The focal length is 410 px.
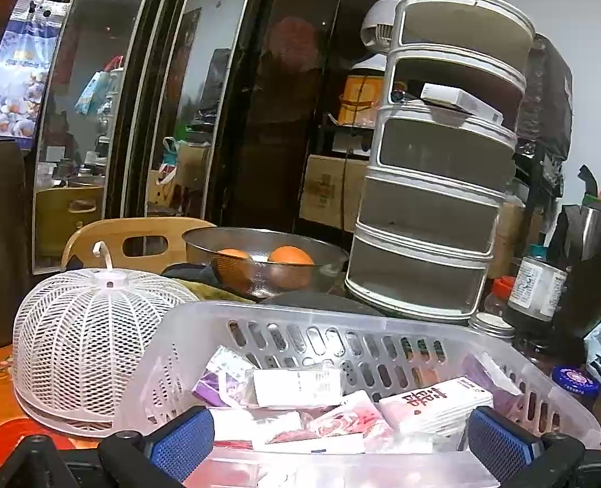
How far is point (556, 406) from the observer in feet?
0.764

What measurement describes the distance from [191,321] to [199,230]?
51.7cm

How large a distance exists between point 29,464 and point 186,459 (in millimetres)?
49

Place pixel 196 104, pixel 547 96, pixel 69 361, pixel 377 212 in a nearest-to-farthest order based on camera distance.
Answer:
pixel 69 361
pixel 377 212
pixel 547 96
pixel 196 104

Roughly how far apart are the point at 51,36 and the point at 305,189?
944mm

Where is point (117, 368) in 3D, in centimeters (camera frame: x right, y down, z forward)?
(-15.8, 9.9, 31.4)

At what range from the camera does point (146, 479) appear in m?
0.071

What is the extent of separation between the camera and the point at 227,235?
0.826 meters

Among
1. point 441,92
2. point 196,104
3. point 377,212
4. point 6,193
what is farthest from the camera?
point 196,104

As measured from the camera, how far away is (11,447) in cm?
26.1

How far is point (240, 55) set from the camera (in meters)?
1.164

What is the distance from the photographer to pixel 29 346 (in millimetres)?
308

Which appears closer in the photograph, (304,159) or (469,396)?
(469,396)

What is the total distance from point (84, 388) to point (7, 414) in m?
0.112

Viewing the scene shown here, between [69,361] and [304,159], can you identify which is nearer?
[69,361]

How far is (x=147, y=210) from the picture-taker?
114.8 cm

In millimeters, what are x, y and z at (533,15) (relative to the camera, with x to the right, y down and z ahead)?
(803, -888, 1161)

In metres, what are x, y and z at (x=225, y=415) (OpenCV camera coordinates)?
(-0.053, 0.115, 0.261)

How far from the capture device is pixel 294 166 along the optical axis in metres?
1.418

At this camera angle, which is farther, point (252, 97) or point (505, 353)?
point (252, 97)

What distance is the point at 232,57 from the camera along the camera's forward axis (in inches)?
45.21

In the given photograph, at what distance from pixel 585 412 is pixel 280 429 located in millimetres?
213

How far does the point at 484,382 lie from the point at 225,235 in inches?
24.47
